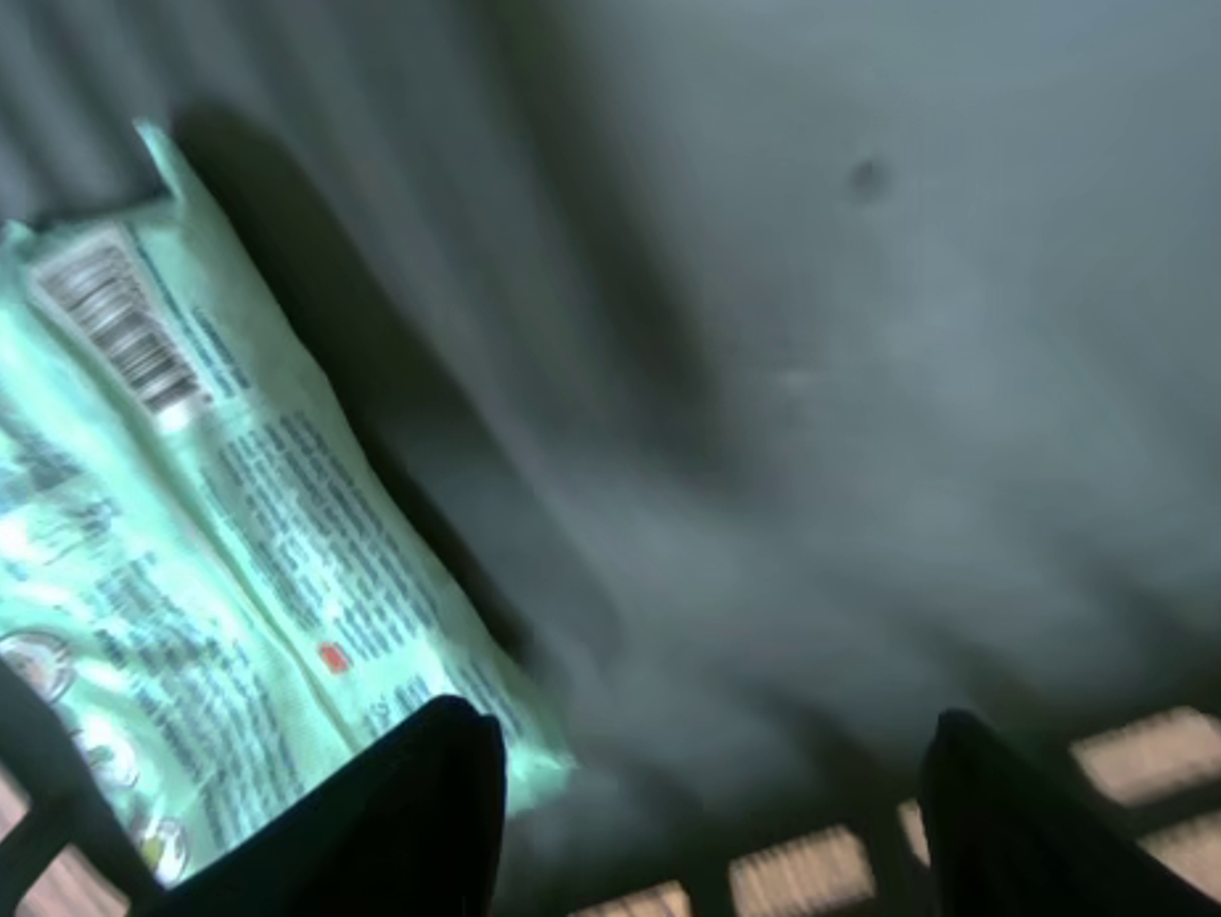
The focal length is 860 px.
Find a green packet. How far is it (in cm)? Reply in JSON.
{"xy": [125, 503], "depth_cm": 13.3}
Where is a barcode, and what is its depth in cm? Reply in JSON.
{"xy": [88, 284], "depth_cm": 12.6}
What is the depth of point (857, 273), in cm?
15.1
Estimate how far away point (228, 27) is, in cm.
13.0
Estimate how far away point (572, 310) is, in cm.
14.9
